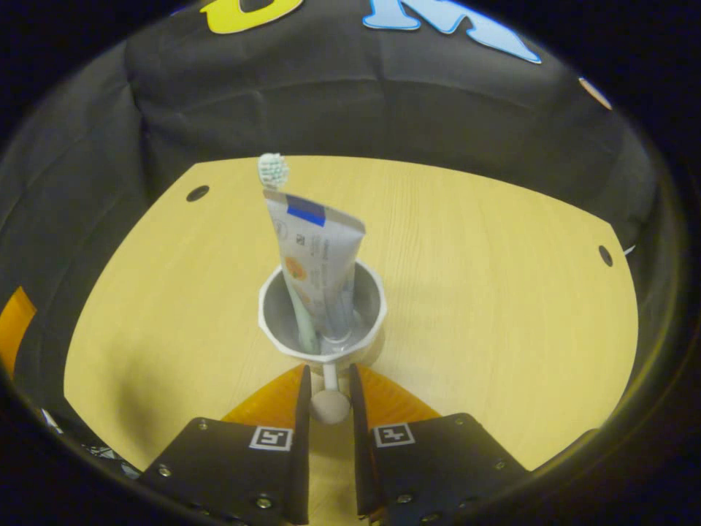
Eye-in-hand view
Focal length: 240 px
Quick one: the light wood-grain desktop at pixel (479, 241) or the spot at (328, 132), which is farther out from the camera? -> The spot at (328, 132).
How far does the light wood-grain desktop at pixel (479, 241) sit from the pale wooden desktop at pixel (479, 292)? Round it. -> About 3 inches.
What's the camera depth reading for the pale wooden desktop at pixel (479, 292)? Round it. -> About 9 inches.
